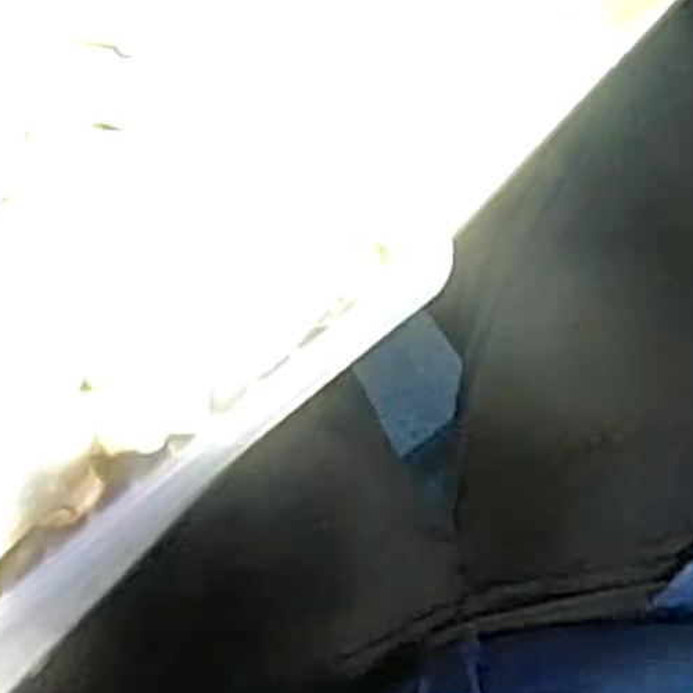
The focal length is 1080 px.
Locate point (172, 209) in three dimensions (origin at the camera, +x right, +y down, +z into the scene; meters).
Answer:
(-0.048, -0.038, 0.298)

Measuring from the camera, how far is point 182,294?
0.980ft

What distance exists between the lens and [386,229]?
30.6 cm

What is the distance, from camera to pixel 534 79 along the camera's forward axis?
31.8 centimetres

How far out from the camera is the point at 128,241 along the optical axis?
296 millimetres

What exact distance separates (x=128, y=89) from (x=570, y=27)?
134 millimetres

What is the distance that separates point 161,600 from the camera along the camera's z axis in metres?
0.43

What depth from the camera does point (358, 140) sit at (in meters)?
0.31

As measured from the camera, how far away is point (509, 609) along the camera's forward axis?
0.45 metres

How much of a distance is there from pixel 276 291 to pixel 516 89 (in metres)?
0.10

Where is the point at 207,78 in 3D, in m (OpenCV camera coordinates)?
(-0.040, -0.076, 0.300)

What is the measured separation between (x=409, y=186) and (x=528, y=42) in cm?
6.0

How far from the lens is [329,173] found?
30.5 centimetres

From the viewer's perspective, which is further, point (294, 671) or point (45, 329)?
point (294, 671)

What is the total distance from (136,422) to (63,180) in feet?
0.22

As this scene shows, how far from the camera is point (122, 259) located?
296mm

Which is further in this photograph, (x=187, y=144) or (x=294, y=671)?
(x=294, y=671)

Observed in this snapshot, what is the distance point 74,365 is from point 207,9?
0.11 meters

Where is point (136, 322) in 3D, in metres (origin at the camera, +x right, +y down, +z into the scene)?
(-0.057, -0.007, 0.296)

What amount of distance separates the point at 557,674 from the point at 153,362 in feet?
0.52
